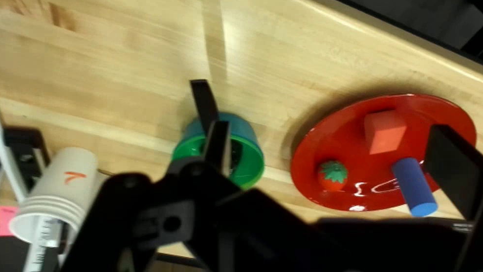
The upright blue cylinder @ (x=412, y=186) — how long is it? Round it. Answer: around 8 centimetres
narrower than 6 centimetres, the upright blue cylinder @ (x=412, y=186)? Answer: yep
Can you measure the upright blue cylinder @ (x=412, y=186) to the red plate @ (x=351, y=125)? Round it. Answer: around 13 centimetres
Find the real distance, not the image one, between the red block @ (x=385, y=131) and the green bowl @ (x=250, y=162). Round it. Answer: around 18 centimetres
